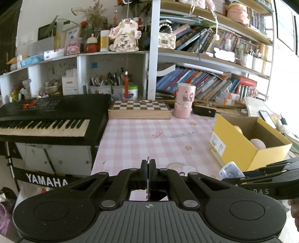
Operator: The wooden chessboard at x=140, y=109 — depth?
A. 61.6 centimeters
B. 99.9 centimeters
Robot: A
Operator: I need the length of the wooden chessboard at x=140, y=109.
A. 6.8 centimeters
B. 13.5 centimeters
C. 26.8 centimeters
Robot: C
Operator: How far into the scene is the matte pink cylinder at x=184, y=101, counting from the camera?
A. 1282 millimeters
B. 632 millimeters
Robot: B
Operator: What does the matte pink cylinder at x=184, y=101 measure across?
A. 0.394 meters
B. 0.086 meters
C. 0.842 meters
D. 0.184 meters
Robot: B
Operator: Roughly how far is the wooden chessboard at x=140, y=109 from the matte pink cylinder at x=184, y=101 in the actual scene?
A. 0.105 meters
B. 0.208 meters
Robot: B
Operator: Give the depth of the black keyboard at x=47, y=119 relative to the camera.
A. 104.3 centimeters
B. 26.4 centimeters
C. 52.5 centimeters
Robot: C
